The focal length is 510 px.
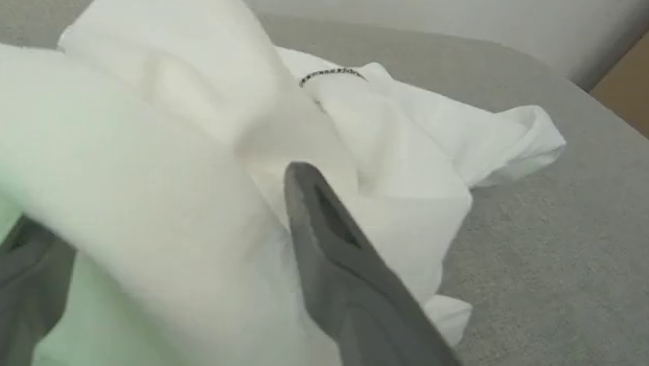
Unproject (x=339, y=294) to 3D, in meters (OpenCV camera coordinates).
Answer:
(0.002, 0.016, 0.081)

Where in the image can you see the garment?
(61, 128)

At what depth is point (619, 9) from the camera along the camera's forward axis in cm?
106.2

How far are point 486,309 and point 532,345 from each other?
0.074 feet

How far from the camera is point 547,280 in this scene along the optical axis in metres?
0.295

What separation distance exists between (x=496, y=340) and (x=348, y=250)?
18.1 centimetres

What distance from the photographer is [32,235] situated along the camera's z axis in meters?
0.078

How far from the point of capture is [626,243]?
367 millimetres

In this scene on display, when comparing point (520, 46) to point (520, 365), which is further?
point (520, 46)

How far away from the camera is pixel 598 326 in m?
0.290

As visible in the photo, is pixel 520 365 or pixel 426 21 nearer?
pixel 520 365

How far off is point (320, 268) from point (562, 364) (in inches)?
8.16

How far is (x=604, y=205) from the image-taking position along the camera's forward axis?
0.394 meters

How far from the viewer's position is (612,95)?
1.116 m

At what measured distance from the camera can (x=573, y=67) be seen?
3.770 ft

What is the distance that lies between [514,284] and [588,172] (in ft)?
0.621

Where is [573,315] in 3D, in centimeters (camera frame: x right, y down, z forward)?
(11.6, 6.2, 28.5)
